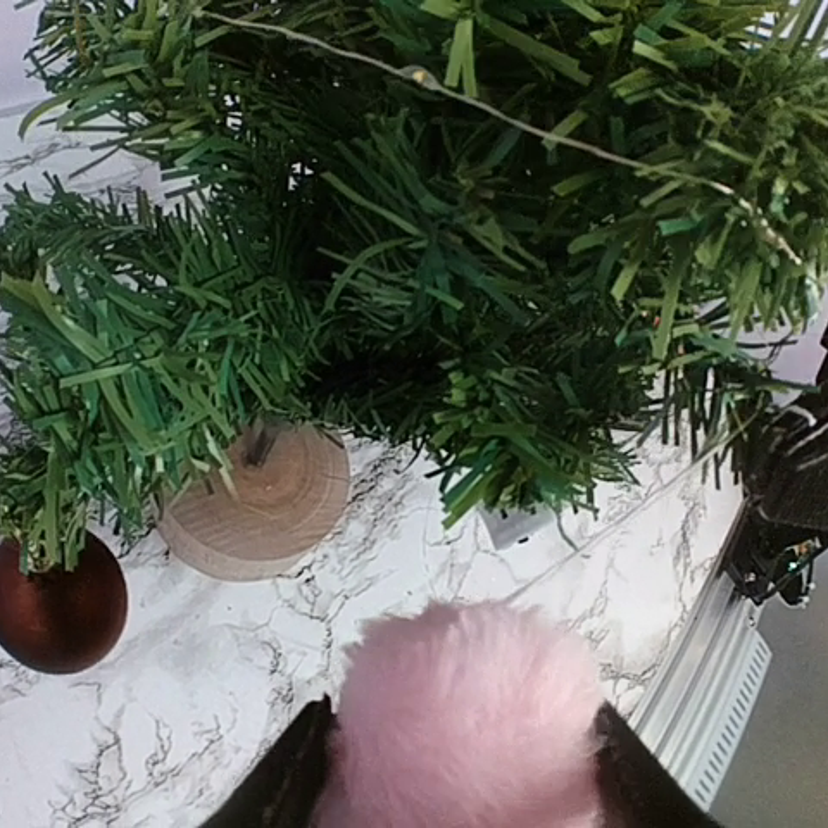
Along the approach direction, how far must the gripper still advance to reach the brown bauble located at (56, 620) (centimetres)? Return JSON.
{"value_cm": 3.4}
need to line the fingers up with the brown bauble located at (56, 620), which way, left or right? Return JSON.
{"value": "left"}
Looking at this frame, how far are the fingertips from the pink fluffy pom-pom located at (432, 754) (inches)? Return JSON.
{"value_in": 1.0}
